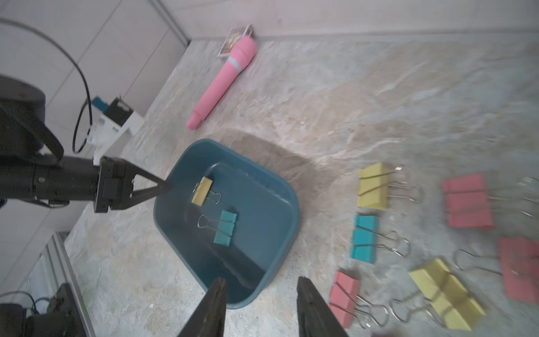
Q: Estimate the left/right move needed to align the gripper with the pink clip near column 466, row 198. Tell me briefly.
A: Something like 0.215 m to the right.
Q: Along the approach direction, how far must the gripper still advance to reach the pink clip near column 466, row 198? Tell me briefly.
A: The pink clip near column 466, row 198: 0.108 m.
